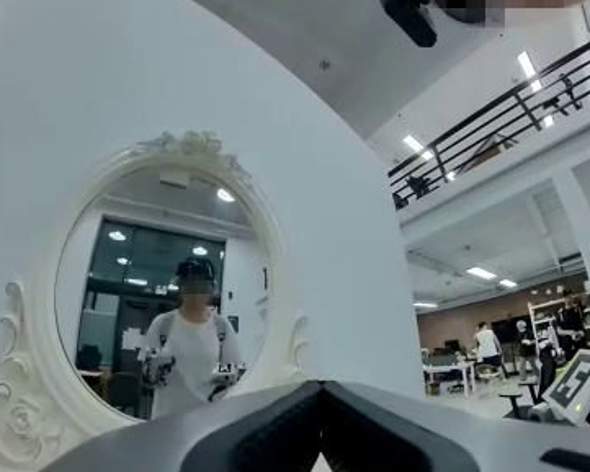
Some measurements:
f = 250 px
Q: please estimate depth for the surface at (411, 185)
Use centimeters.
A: Approximately 338.6 centimeters.
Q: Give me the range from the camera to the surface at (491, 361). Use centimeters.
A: Approximately 443.5 centimeters.
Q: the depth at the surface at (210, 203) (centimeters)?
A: Approximately 60.3 centimeters.
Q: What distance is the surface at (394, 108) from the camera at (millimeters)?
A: Approximately 3844 millimeters.
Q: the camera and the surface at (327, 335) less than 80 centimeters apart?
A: Yes.
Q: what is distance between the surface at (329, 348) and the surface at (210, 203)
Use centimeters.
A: Approximately 47.6 centimeters.
